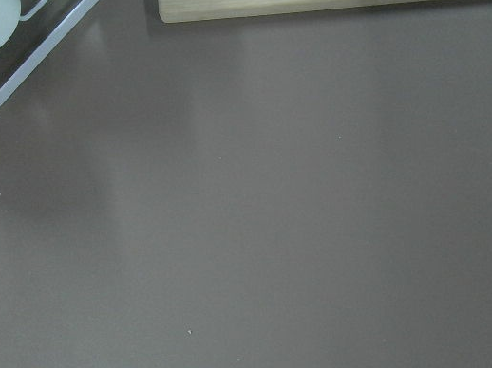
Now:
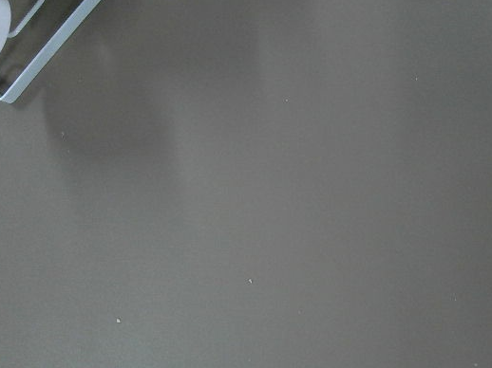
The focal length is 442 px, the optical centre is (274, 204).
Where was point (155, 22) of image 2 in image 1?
[92, 85]
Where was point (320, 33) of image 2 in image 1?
[251, 96]
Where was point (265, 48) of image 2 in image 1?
[199, 110]
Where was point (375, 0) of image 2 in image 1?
[300, 66]
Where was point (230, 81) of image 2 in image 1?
[166, 140]
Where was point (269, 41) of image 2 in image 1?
[203, 103]
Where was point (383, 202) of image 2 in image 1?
[314, 251]
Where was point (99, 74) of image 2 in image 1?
[37, 135]
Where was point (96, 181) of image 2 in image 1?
[34, 239]
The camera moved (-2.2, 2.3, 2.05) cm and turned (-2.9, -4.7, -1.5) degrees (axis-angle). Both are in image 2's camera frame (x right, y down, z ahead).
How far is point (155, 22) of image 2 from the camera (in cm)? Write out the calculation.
Match in image 1: (92, 85)
Lens distortion: small
With the camera's turn undone = (92, 85) rotated by (2.9, 4.7, 1.5) degrees = (134, 60)
Parallax in y = 60 - 22 = 38 px
Pixels from centre = 60 - 204 = -144 px
Depth = (focal length · move down - pixels from centre · move ahead) / parallax = (442 · 2.3 - (-144) · 2.05) / 38 = (1016.6 - (-295.2)) / 38 = 1311.8 / 38 = 34.5 cm
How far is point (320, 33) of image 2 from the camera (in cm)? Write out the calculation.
Match in image 1: (251, 96)
Lens distortion: small
With the camera's turn undone = (251, 96) rotated by (2.9, 4.7, 1.5) degrees = (290, 72)
Parallax in y = 72 - 33 = 39 px
Pixels from centre = 72 - 204 = -132 px
Depth = (focal length · move down - pixels from centre · move ahead) / parallax = (442 · 2.3 - (-132) · 2.05) / 39 = (1016.6 - (-270.6)) / 39 = 1287.2 / 39 = 33.0 cm
